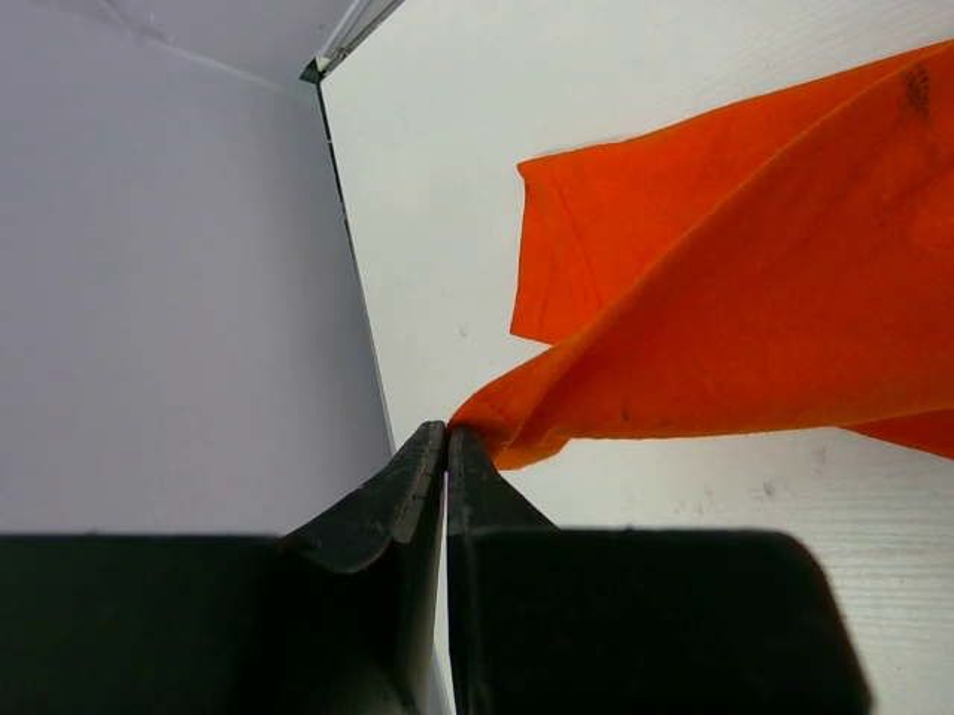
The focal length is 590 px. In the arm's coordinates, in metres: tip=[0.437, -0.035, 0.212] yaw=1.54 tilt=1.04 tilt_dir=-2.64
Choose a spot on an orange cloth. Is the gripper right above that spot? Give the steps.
Orange cloth: at (737, 268)
Going straight down, the gripper lands at: (500, 424)
Error right in the picture: about 0.028 m
Error up in the picture: about 0.053 m
Picture right, in the arm's axes = (cos(yaw), sin(yaw)) = (cos(1.54), sin(1.54)) = (0.031, 1.000)
Picture up, in the arm's axes = (-sin(yaw), cos(yaw)) = (-1.000, 0.031)
Move = error right * picture right + error up * picture up = 0.028 * (0.031, 1.000) + 0.053 * (-1.000, 0.031) = (-0.052, 0.030) m
Target = tip + move = (0.437, -0.035) + (-0.052, 0.030) = (0.385, -0.005) m
Length of the move = sqrt((-0.052)^2 + 0.030^2) = 0.060 m
Lined up (within 0.02 m)? 0.060 >= 0.02, so no
